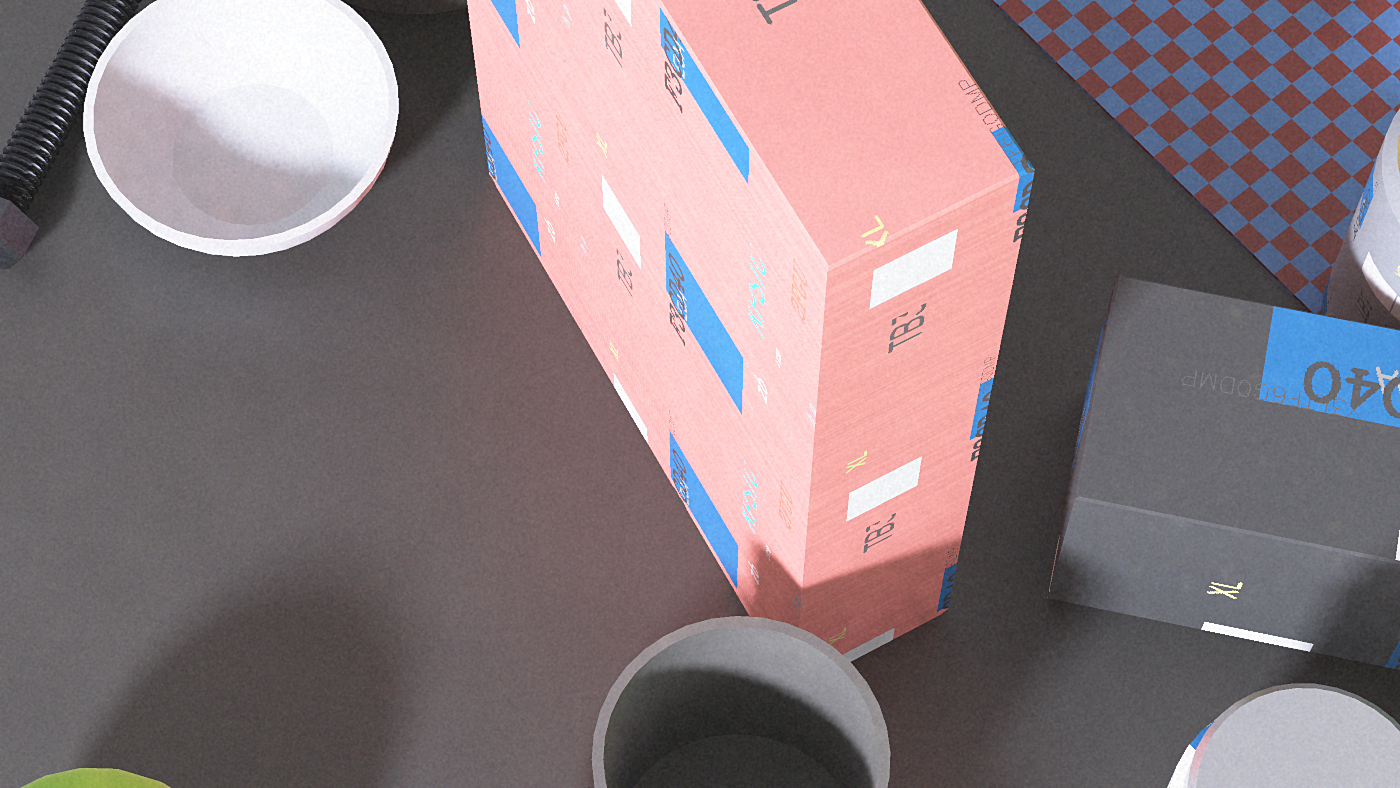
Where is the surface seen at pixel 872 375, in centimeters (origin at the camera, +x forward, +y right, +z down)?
(74.7, 4.1, -0.4)

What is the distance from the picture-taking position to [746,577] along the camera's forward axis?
917mm

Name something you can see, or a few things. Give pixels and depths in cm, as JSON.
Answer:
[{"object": "box", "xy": [775, 271], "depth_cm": 72.3}, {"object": "bowl", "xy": [241, 120], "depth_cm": 100.6}]

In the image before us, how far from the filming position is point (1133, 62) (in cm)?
101.8

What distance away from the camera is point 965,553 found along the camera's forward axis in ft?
3.11

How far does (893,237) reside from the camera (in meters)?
0.69

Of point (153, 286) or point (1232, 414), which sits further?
point (153, 286)

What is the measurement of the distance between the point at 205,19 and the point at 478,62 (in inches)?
4.56

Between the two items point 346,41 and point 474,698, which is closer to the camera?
point 474,698

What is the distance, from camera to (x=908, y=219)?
0.69 m

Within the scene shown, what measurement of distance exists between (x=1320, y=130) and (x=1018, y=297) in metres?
0.11

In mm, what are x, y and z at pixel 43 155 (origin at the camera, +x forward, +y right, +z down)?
(988, -205, -74)

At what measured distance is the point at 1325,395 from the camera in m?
0.88

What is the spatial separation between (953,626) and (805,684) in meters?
0.09

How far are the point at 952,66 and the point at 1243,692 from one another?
0.30 m

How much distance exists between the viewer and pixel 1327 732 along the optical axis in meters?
0.80

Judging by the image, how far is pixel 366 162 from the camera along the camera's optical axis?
38.85 inches

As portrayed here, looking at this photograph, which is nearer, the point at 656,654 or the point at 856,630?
the point at 656,654
